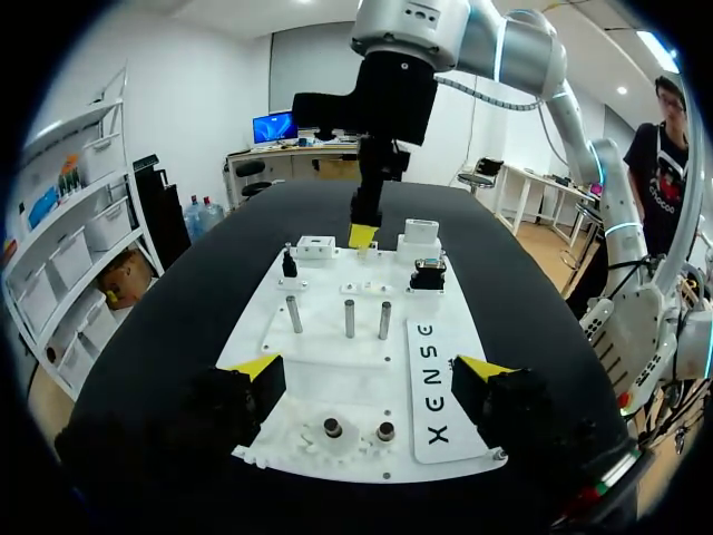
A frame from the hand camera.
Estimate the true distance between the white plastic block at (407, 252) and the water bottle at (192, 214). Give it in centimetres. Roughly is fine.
Approximately 201 centimetres
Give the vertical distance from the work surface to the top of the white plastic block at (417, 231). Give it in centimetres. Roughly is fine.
Approximately 6 centimetres
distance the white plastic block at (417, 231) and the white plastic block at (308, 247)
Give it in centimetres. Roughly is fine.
Approximately 15 centimetres
